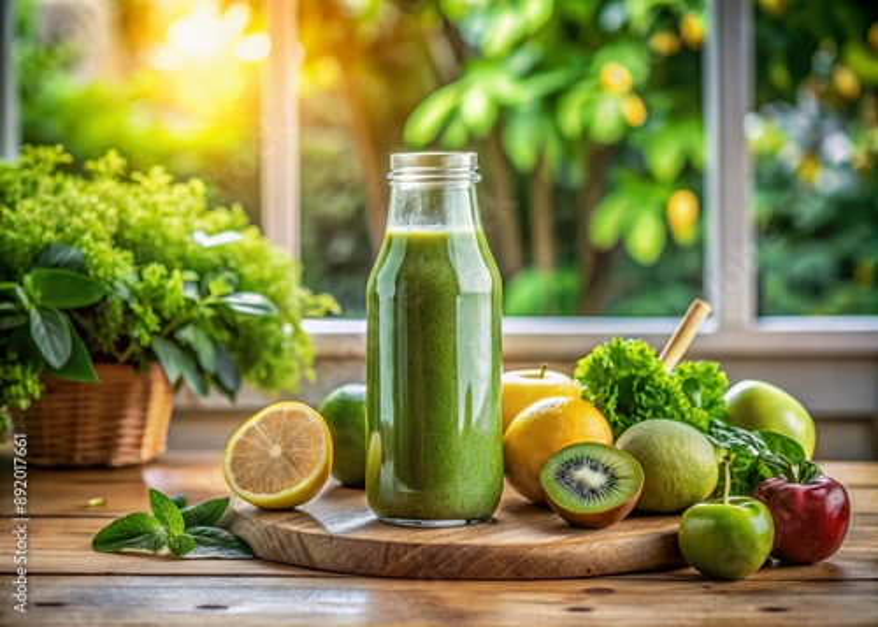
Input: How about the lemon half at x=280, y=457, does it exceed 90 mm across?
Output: No
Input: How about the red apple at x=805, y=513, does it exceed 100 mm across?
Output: No
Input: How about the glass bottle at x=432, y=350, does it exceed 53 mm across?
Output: Yes
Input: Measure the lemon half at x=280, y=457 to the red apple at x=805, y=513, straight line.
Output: 293 mm
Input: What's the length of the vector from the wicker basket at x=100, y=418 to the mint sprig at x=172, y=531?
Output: 270 mm
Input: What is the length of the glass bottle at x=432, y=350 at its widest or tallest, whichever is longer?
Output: 197 mm
